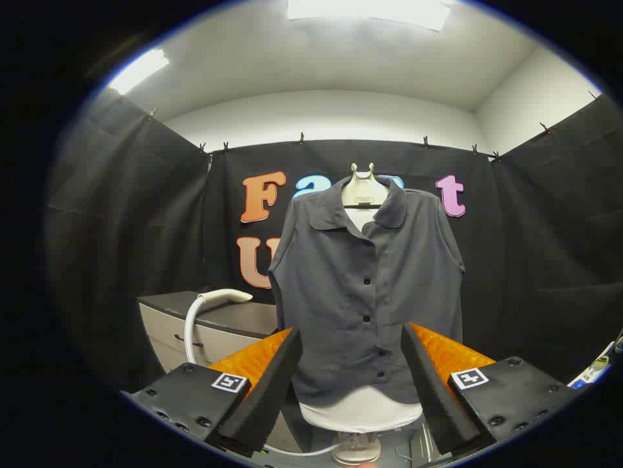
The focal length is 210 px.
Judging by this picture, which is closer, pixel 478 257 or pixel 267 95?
pixel 478 257

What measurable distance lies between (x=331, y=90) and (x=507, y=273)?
277.2 centimetres

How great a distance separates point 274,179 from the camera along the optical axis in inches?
51.64

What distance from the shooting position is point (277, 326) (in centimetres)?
52.1

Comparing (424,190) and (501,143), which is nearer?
(424,190)

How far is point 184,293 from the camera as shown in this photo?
31.31 inches

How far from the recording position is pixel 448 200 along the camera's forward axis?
1051 mm

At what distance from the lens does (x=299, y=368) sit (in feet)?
1.379

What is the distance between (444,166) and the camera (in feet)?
3.664

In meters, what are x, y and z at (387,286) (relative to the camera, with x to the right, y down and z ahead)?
(0.167, 0.135, 0.442)

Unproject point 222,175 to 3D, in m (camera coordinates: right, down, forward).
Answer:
(-0.655, -0.481, 1.397)

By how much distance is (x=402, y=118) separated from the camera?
5.947ft

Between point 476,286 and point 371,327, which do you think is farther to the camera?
point 476,286

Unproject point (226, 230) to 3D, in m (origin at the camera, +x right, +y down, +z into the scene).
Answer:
(-0.573, -0.031, 1.344)

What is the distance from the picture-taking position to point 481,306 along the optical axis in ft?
2.890

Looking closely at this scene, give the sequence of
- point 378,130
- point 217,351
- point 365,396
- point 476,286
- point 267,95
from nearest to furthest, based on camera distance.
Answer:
point 365,396 < point 217,351 < point 476,286 < point 378,130 < point 267,95

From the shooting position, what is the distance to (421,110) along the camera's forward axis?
5.979 ft

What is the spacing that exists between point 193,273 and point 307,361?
3.541 feet

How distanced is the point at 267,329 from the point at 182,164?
4.194 ft

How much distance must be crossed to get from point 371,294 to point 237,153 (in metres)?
1.471

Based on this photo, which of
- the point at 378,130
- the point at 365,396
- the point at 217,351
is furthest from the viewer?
the point at 378,130

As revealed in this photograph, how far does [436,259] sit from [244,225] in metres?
1.122

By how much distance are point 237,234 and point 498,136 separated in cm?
274.0
